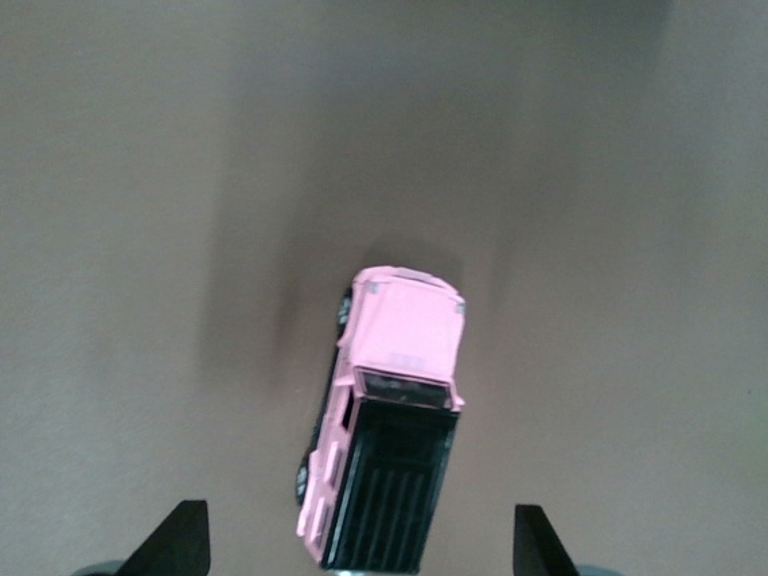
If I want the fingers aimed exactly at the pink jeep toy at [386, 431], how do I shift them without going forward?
0.6 cm to the right; 1.5 cm up.
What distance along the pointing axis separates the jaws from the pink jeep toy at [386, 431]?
3.8 cm.
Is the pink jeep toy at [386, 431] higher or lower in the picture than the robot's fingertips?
Higher.
